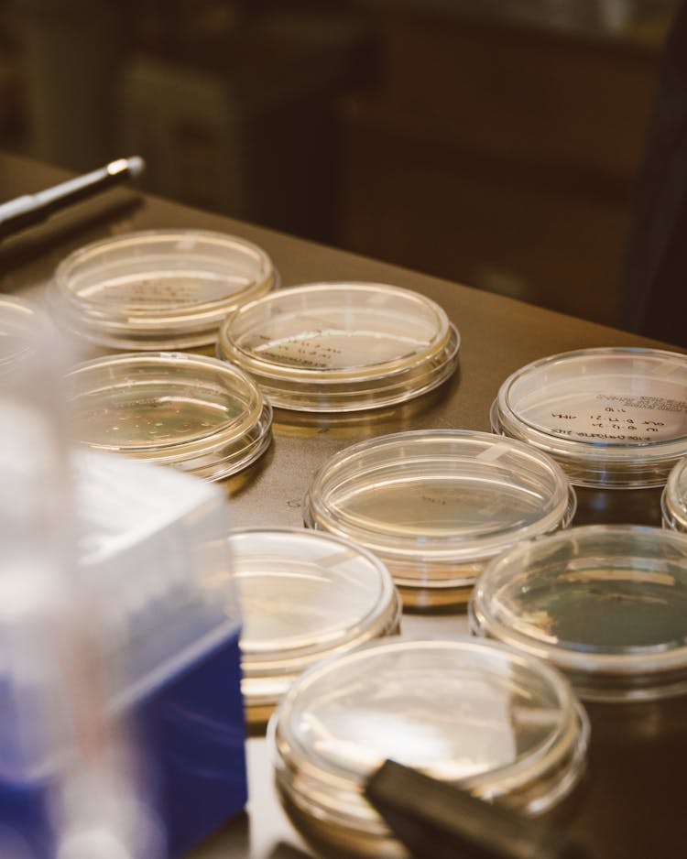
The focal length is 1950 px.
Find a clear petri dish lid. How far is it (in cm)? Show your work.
Position in the image: (428, 726)
Endpoints: (268, 734), (584, 718)
Size in the image = √((584 − 268)² + (734 − 718)²) = 316 px
True size ≈ 9.3 cm
Depth = focal length × true size / size in the image = 1950 × 9.3 / 316 = 57.4 cm
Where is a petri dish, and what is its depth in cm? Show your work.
Position in the image: (438, 505)
Endpoints: (304, 510), (573, 501)
Size in the image = √((573 − 304)² + (510 − 501)²) = 269 px
True size ≈ 9.7 cm
Depth = focal length × true size / size in the image = 1950 × 9.7 / 269 = 70.3 cm
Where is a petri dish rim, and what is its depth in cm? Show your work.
Position in the image: (485, 780)
Endpoints: (273, 744), (586, 723)
Size in the image = √((586 − 273)² + (744 − 723)²) = 314 px
True size ≈ 9.1 cm
Depth = focal length × true size / size in the image = 1950 × 9.1 / 314 = 56.5 cm
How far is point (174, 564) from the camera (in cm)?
53.2
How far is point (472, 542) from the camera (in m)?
0.663
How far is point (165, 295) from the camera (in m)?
0.871
